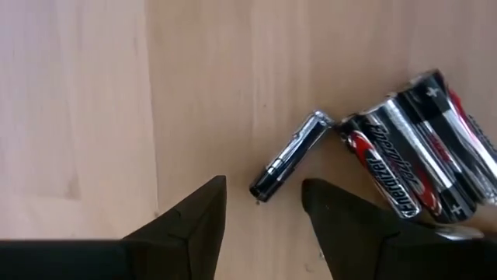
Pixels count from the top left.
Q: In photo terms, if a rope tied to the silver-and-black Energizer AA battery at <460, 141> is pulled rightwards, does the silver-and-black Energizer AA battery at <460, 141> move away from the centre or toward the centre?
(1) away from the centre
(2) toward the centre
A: 1
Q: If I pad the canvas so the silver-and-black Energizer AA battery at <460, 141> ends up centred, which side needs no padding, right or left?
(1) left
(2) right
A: 1
